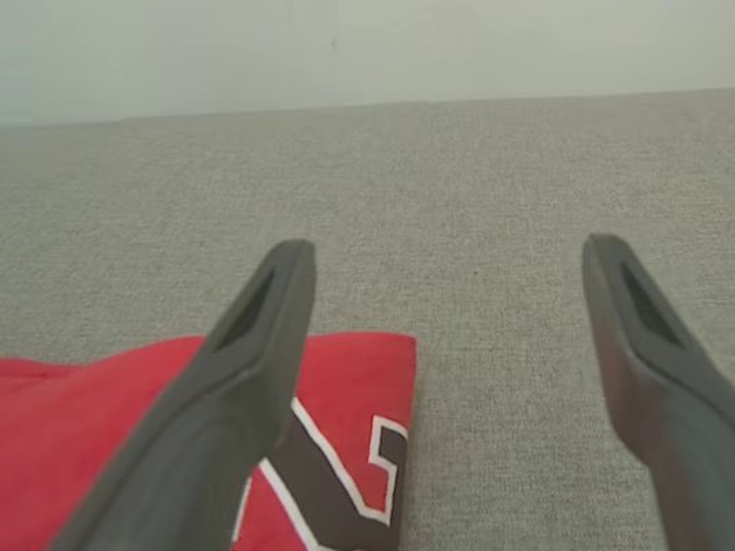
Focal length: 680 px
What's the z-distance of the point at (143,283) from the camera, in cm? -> around 30.8 centimetres
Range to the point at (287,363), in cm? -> around 9.9 centimetres
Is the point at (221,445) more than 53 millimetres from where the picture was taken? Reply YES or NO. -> YES
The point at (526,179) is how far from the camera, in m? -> around 0.339 metres
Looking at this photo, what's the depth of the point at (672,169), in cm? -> around 32.9 centimetres
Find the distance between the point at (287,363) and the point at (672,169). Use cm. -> around 29.4 centimetres
